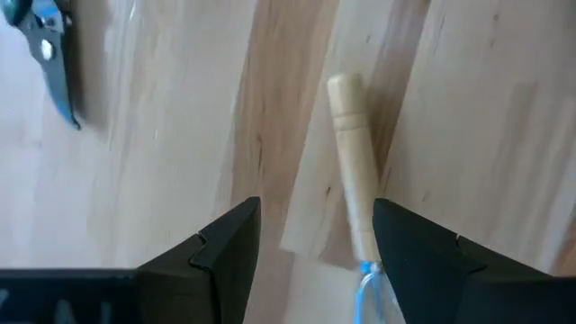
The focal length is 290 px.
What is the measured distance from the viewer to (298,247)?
0.166 meters

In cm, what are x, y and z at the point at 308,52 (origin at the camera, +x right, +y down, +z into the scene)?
(1.0, -6.1, 15.9)

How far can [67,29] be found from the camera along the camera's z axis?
181 millimetres

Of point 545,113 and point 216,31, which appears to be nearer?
point 545,113

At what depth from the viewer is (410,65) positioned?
0.489 ft

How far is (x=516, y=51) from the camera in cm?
13.9

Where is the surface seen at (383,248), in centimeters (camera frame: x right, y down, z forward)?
(3.1, 2.8, 9.5)

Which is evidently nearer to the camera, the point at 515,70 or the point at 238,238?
the point at 238,238

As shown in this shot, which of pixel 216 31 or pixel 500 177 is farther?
pixel 216 31

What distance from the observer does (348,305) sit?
6.38 inches

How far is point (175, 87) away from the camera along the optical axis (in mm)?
176

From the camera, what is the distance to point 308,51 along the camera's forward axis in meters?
0.159

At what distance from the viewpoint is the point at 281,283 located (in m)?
0.169

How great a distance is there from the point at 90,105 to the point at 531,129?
0.253 meters

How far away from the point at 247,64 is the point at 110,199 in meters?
0.125

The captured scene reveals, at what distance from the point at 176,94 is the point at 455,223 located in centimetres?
17.2

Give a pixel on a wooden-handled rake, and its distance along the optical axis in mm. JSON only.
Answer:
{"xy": [354, 162], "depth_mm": 152}

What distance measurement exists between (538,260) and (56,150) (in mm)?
292
